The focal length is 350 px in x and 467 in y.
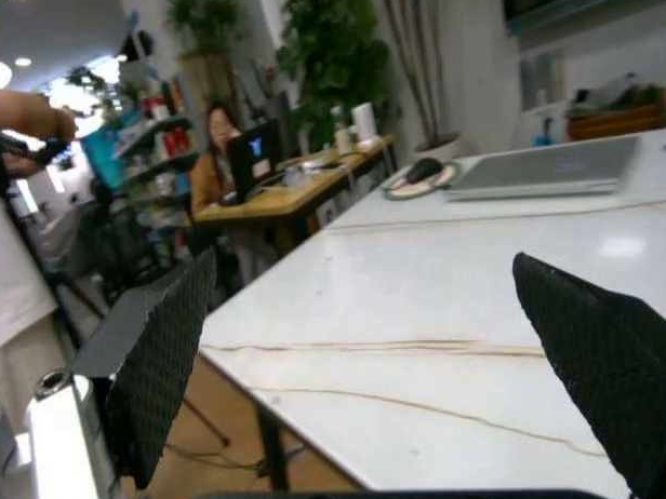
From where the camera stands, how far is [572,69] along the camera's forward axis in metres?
2.125

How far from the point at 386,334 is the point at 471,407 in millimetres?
157

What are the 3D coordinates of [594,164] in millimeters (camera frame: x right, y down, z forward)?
(466, -113, 627)

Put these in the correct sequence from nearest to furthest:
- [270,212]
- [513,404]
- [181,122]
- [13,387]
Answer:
[513,404] → [13,387] → [270,212] → [181,122]

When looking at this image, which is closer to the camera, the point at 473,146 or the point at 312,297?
the point at 312,297

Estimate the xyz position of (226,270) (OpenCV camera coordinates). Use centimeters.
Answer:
(-70.7, 10.6, 232.9)

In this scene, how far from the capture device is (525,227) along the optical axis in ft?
1.889

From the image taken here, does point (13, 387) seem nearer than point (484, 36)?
Yes

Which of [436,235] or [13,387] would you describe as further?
[13,387]

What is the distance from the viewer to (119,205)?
12.090 ft

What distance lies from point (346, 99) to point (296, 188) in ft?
4.362

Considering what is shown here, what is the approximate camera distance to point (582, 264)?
0.452 m

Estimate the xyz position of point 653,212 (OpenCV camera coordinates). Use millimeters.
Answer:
(442, -38, 485)

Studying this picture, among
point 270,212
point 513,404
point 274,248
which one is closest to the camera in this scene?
point 513,404

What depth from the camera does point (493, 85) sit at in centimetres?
251.1

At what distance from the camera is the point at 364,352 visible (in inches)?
18.45

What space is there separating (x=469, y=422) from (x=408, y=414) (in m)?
0.062

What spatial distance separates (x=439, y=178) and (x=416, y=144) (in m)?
2.269

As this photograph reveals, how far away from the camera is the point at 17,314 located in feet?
3.277

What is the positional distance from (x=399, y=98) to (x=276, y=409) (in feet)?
9.622

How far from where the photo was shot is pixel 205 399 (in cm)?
204.4

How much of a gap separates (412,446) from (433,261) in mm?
306

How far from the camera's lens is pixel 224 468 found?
1.567m
